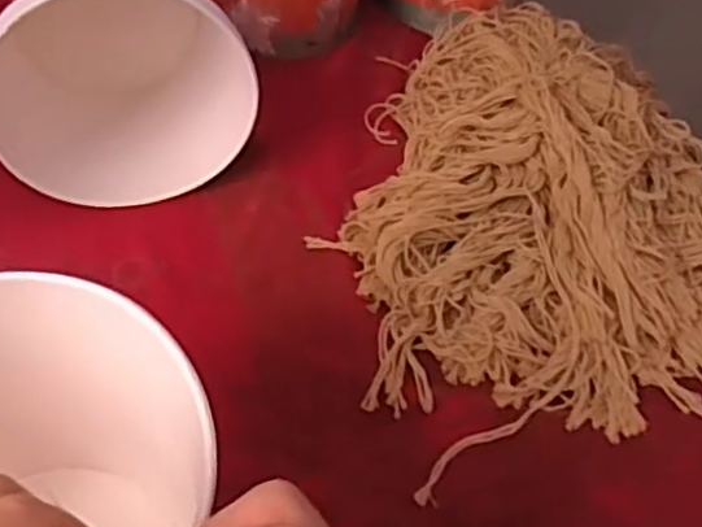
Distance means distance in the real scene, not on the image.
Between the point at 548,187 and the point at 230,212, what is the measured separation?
8.56 inches

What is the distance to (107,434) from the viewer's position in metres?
0.368

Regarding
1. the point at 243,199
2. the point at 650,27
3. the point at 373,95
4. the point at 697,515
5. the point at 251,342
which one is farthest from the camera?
the point at 650,27

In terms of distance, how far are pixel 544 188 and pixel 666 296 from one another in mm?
102

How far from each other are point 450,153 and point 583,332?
145 millimetres

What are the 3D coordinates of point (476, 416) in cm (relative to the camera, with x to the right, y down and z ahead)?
(7.1, 8.4, 45.3)

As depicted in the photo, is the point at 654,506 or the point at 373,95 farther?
the point at 373,95

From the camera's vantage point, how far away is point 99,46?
579mm

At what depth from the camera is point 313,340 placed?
483mm

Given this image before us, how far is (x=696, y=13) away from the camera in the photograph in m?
1.780

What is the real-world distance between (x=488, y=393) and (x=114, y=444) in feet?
0.687

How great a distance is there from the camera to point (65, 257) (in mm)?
511

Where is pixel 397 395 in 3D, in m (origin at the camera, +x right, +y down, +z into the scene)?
(0.027, 0.073, 0.458)

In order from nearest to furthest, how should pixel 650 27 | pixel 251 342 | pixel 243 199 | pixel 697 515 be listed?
pixel 697 515, pixel 251 342, pixel 243 199, pixel 650 27

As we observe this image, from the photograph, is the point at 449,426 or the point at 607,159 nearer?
the point at 449,426

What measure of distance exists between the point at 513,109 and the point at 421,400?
0.706 feet

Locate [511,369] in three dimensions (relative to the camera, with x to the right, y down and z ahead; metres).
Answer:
(0.096, 0.062, 0.481)

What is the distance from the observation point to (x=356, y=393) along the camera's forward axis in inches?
18.10

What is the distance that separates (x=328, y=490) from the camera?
0.423 meters

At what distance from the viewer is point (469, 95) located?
56.0 centimetres

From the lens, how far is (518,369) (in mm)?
483
